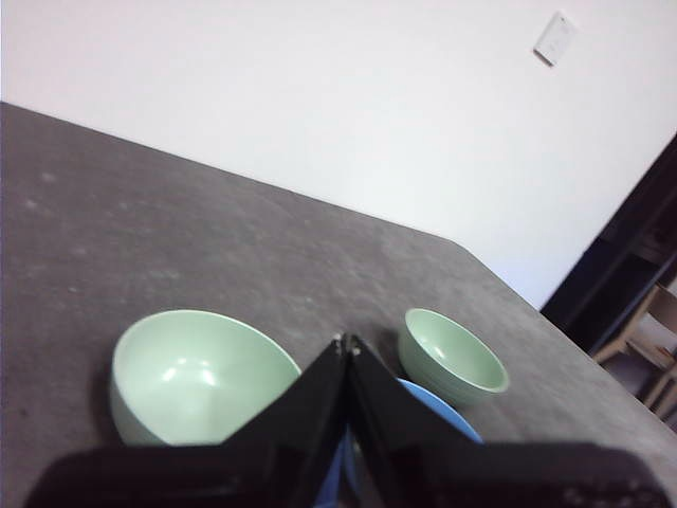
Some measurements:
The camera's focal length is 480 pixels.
### What's the tool-frame vertical offset between the gripper's line and the pale green bowl near 431,362, in centimeters?
21.4 cm down

### In which direction and by how much should the end effector translate sideways to align with the pale green bowl near 431,362, in centimeters?
8.9 cm right

### Robot self-check: advance 21 cm in gripper direction; still short of the pale green bowl near 431,362? Yes or no?
yes

